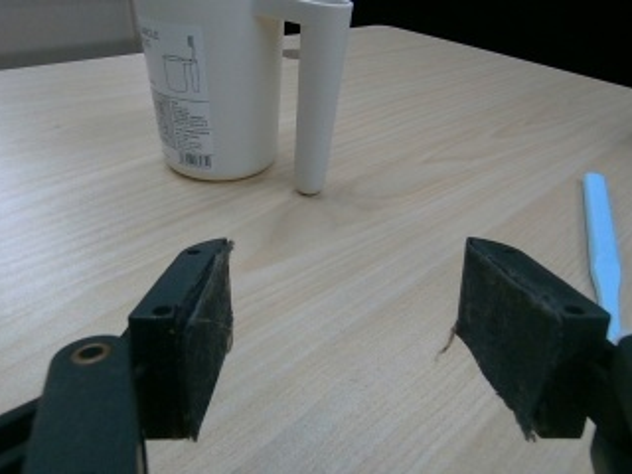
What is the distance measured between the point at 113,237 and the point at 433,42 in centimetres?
55.8

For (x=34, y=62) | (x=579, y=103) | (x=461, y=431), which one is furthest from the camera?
(x=34, y=62)

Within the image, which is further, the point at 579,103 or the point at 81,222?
the point at 579,103

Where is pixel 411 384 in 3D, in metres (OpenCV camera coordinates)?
(0.033, 0.051, 0.149)

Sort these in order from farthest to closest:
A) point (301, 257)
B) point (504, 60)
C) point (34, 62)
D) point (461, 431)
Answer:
1. point (34, 62)
2. point (504, 60)
3. point (301, 257)
4. point (461, 431)

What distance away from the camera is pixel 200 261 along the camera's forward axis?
87mm

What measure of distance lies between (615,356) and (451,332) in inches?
4.18

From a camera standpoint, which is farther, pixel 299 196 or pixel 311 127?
pixel 299 196

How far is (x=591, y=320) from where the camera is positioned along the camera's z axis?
0.066 m

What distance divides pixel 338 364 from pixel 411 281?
58 mm

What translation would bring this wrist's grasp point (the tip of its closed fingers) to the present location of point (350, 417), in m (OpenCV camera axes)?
(0.002, 0.050, 0.023)

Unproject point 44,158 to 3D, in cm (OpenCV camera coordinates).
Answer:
(-16.2, -4.7, 25.3)

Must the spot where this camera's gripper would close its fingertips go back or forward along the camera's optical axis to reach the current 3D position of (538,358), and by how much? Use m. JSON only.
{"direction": "back", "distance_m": 0.042}

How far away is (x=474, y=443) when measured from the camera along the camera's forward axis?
134 mm

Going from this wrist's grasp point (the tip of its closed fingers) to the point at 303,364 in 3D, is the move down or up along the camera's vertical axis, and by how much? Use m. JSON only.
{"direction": "down", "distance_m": 0.038}

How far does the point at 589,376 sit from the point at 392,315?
107 millimetres

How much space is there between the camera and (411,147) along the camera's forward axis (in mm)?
308

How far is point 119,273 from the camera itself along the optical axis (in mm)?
180

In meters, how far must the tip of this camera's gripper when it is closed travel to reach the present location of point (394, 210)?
0.130

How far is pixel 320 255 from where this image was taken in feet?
0.658

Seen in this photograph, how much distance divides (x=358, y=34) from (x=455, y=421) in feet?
1.929

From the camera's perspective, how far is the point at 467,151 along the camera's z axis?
310mm

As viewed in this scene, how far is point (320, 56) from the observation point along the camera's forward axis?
0.624 ft

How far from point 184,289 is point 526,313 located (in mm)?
60

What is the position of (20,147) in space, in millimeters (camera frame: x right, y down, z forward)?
(-183, -56, 263)

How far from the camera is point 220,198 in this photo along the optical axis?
233 millimetres

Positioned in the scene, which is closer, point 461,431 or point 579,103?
point 461,431
